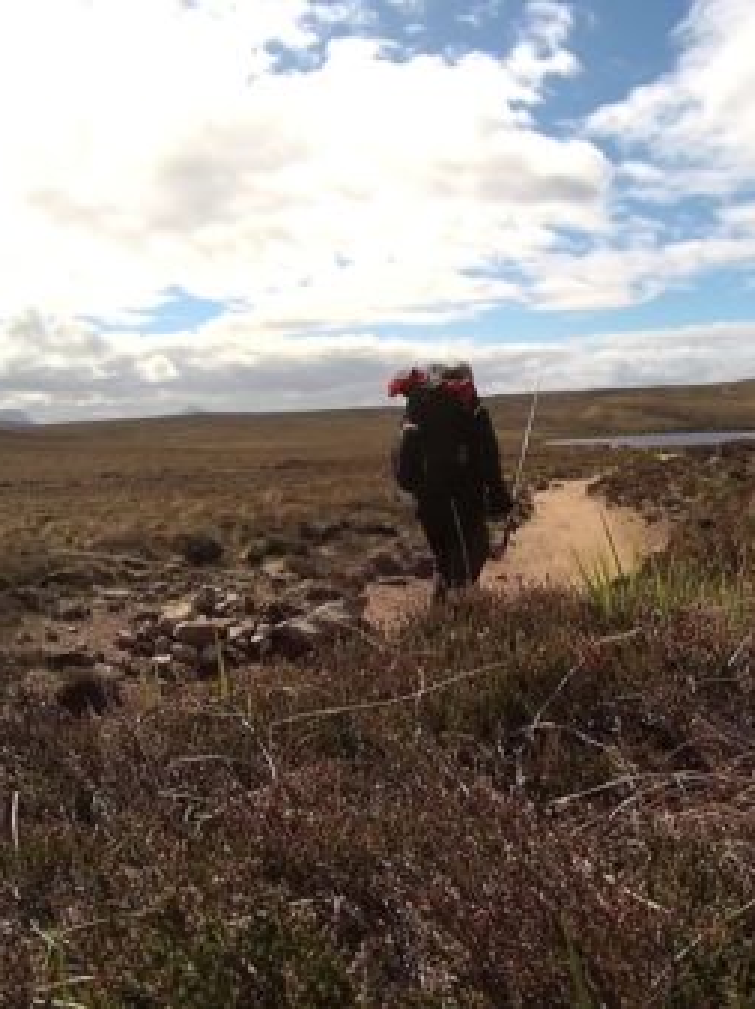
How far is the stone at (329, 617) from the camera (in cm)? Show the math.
Edge pixels: (305, 617), (358, 614)
True size: about 35.1 cm
Size in pixels = sqrt((358 - 305)^2 + (617 - 614)^2) = 53 px
Focal length: about 1160 px
Distance from the camera = focal length * true size / size in pixels = 1160 * 35.1 / 53 = 768.2 cm
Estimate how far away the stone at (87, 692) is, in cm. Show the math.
Edge pixels: (56, 690), (119, 690)
True size: about 35.3 cm
Size in pixels = 119 - 56 = 63 px
Distance from the camera = focal length * true size / size in pixels = 1160 * 35.3 / 63 = 650.0 cm
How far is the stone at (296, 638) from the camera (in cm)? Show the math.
Edge pixels: (267, 636), (325, 636)
True size: about 37.9 cm
Size in pixels = 325 - 267 = 58 px
Distance from the camera = focal length * true size / size in pixels = 1160 * 37.9 / 58 = 758.0 cm
